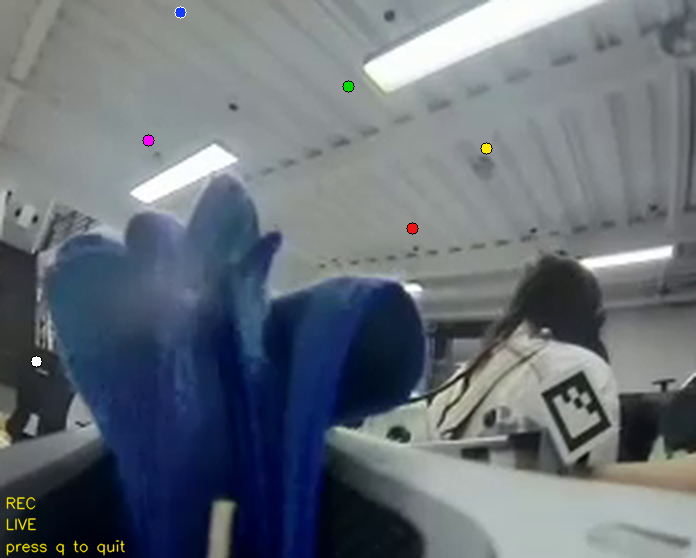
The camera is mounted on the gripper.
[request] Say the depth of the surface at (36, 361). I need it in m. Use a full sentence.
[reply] Measured from the camera, the surface at (36, 361) is 2.23 meters away.
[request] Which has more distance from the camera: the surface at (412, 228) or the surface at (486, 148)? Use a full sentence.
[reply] Of the surface at (486, 148) and the surface at (412, 228), the more distant from the viewpoint is the surface at (412, 228).
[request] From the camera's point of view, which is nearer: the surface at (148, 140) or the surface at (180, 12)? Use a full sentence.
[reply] Weighing the surface at (148, 140) against the surface at (180, 12) for camera distance, the nearer is the surface at (180, 12).
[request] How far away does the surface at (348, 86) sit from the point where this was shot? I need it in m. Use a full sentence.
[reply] In this image, the depth of the surface at (348, 86) is roughly 2.29 meters.
